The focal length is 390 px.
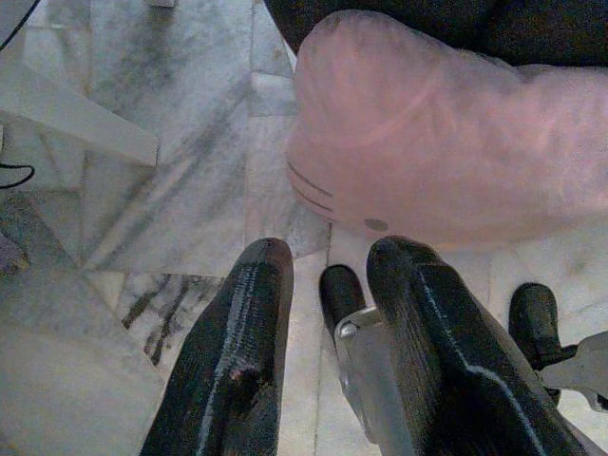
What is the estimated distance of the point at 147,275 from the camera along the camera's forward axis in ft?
2.204

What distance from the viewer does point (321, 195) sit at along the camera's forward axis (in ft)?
1.584

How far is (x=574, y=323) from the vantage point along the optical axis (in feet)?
2.103

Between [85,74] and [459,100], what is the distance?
0.647 meters

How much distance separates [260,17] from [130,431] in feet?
2.465

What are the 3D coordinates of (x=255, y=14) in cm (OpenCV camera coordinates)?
(-9.0, -36.8, 66.7)

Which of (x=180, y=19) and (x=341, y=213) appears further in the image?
(x=180, y=19)

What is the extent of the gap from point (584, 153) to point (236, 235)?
1.637ft

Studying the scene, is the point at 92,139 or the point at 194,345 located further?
the point at 92,139

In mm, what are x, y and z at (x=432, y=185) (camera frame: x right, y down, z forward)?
(125, -41, 386)

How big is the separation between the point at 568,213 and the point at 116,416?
74.4cm

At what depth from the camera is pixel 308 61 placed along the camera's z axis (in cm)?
34.9

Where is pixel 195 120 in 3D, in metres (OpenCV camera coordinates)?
(-0.196, -0.187, 0.677)

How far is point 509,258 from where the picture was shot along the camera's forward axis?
62.8 centimetres

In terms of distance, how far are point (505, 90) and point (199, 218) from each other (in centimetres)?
50.1

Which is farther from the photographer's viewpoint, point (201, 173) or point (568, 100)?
point (201, 173)

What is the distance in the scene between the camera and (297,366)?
0.649 metres

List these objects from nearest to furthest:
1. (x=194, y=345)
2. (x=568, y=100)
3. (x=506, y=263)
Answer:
(x=194, y=345) → (x=568, y=100) → (x=506, y=263)

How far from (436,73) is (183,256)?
1.651ft

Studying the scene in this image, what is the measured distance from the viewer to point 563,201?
377 millimetres

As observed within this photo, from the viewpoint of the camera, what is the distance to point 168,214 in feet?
2.207

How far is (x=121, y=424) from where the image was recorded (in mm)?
668

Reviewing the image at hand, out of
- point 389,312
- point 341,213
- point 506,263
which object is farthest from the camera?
point 506,263
